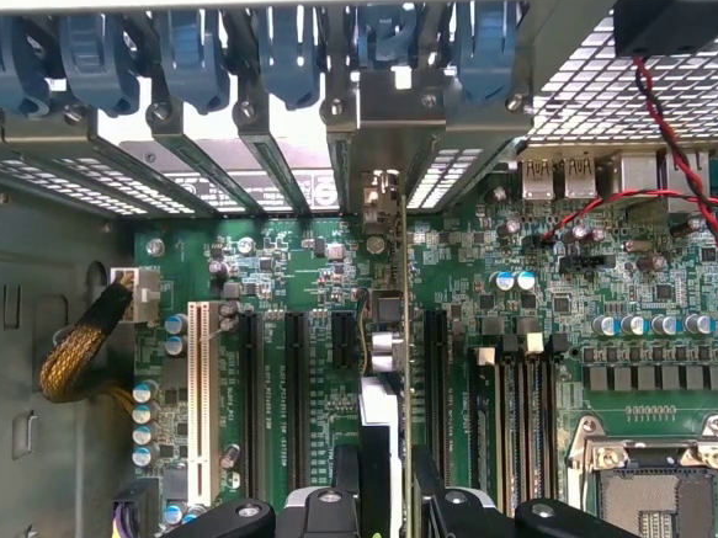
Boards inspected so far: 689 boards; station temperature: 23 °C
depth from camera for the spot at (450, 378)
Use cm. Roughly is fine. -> 22 centimetres
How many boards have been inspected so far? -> So far, 689 boards have been inspected.
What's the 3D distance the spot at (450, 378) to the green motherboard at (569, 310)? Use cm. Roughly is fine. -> 6 centimetres
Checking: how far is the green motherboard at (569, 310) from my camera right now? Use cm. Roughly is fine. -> 22 centimetres
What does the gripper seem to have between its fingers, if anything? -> An upright expansion card
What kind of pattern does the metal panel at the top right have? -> A grid of small holes
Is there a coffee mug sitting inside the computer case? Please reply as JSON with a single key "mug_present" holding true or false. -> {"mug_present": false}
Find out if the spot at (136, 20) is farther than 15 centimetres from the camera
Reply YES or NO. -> NO
